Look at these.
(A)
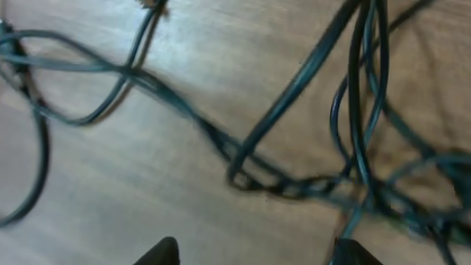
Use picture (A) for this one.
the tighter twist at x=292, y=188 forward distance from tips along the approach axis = 3 in
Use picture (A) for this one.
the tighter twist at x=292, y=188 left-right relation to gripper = right
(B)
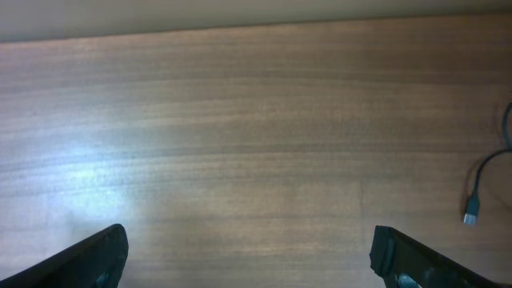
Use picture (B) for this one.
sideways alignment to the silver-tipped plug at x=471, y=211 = 13 in right
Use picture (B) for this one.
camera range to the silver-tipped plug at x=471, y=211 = 15 in
